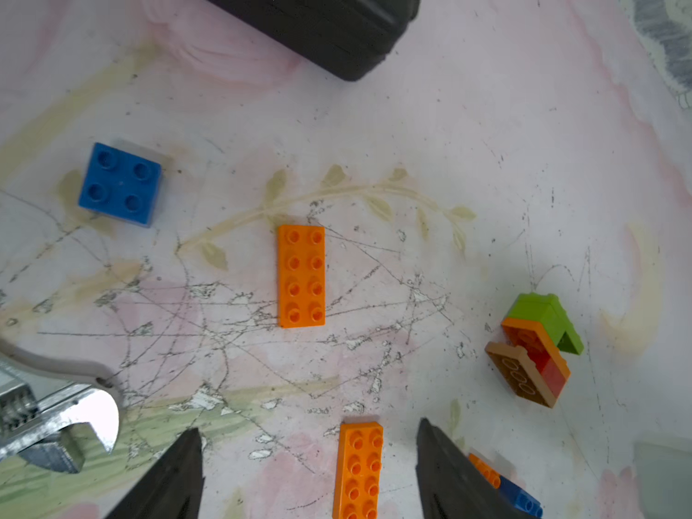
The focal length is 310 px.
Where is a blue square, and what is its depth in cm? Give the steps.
Location: (121, 182)
Edge pixels: (112, 216), (131, 154)
Apparent size = √((131 - 112)² + (216 - 154)²) = 65 px
True size ≈ 3.2 cm
Distance from the camera = focal length × true size / apparent size = 310 × 3.2 / 65 = 15.3 cm
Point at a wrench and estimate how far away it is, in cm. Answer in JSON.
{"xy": [17, 398], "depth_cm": 14.9}
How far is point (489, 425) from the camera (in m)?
0.286
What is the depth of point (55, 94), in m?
0.165
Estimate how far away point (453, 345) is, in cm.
27.0
